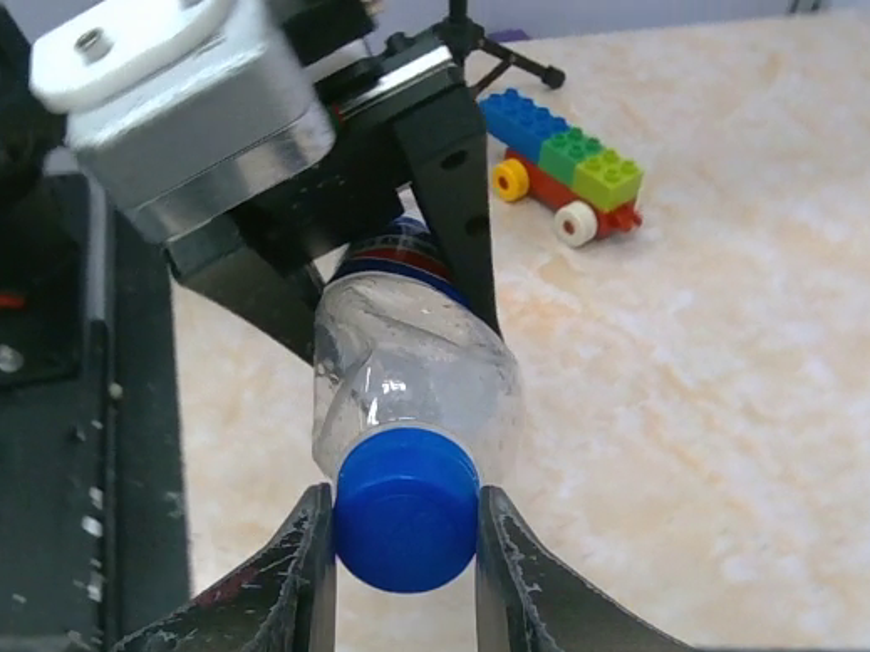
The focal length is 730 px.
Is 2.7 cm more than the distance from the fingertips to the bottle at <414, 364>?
no
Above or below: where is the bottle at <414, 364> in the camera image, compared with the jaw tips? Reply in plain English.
In the camera image, the bottle at <414, 364> is above the jaw tips.
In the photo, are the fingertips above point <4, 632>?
Yes.
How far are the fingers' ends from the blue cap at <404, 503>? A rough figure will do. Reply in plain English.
The gap from the gripper tips to the blue cap at <404, 503> is around 1 cm.
